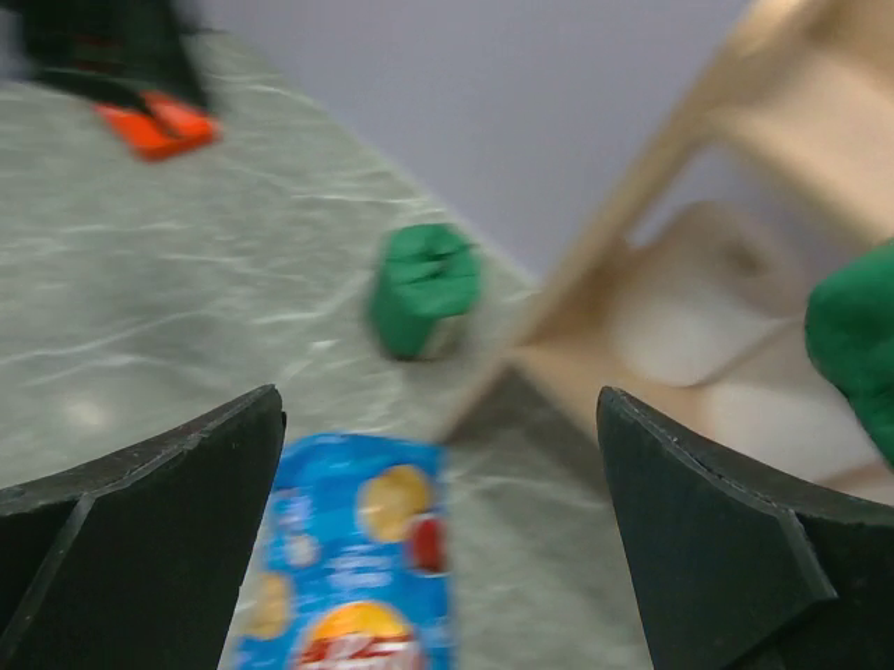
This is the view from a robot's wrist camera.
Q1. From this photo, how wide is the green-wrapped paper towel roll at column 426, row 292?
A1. Approximately 10.4 cm.

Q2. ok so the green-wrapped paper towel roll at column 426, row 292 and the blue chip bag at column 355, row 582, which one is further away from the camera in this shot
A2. That's the green-wrapped paper towel roll.

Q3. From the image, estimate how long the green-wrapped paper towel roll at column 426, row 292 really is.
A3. Best guess, 15.0 cm.

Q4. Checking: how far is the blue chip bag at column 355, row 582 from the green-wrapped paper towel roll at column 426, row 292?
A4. About 26.6 cm apart.

